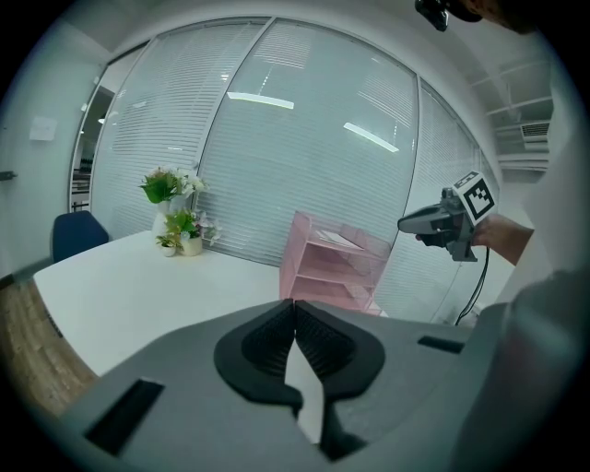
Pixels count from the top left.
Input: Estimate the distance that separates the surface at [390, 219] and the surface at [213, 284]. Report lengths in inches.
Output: 35.1
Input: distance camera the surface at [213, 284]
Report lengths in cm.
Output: 40.9
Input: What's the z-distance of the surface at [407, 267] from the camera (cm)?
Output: 77.6
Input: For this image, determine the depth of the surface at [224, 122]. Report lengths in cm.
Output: 52.0
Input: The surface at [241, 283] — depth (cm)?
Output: 46.7
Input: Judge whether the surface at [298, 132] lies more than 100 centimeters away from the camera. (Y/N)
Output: N.
